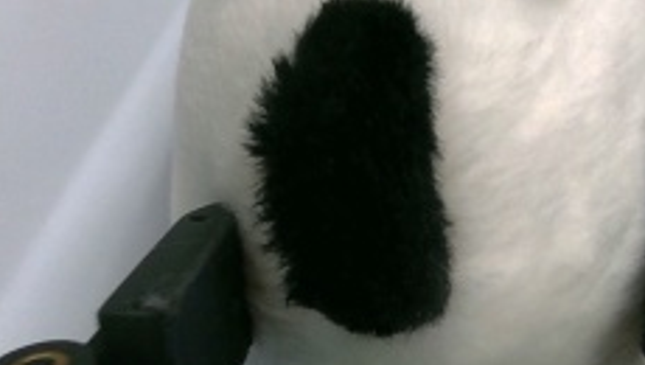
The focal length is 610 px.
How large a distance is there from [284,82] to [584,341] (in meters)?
0.056

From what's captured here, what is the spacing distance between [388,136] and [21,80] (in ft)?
0.661

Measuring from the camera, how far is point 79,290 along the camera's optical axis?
19.9 centimetres

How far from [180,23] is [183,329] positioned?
0.667 ft

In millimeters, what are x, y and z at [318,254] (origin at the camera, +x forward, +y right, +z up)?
(85, 0, -10)

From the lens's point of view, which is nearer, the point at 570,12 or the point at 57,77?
the point at 570,12

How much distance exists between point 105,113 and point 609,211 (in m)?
0.195

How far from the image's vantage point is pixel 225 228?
91 mm

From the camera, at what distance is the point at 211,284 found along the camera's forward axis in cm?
8.3

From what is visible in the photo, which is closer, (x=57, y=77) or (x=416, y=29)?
(x=416, y=29)

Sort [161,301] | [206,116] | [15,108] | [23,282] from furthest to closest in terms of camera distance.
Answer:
[15,108] > [23,282] > [206,116] > [161,301]

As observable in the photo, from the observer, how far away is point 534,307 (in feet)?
0.261

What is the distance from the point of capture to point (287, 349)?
3.74 inches

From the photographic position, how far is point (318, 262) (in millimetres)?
85

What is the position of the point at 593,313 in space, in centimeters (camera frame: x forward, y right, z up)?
(8.2, 3.8, -1.9)

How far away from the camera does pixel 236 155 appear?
0.092 m

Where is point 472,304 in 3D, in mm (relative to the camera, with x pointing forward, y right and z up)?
(80, 20, -16)

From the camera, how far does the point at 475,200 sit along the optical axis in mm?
77

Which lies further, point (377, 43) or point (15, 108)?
point (15, 108)

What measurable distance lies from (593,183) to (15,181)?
0.196 meters

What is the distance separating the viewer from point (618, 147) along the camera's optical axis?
0.078 metres

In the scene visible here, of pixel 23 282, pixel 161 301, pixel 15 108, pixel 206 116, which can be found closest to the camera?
pixel 161 301
